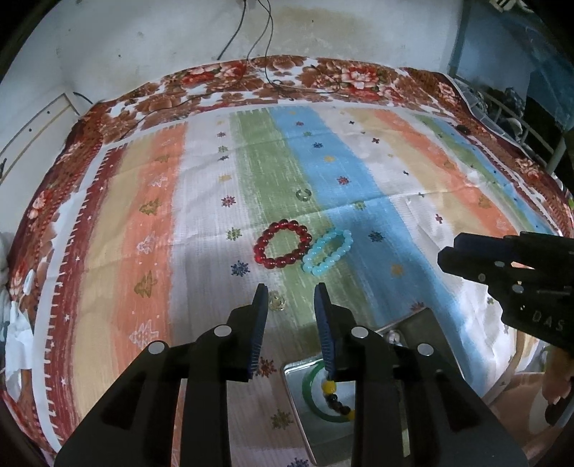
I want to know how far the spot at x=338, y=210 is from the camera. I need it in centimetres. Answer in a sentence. The camera sees the spot at x=338, y=210 at a depth of 32.0 cm.
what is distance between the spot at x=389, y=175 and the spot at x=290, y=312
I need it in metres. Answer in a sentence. The segment joining the spot at x=389, y=175 and the spot at x=290, y=312 has a length of 0.308 m.
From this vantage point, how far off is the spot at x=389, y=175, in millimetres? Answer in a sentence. The spot at x=389, y=175 is at a depth of 374 mm.
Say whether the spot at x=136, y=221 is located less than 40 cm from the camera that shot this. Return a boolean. True
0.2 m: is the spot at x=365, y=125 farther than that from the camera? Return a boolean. True
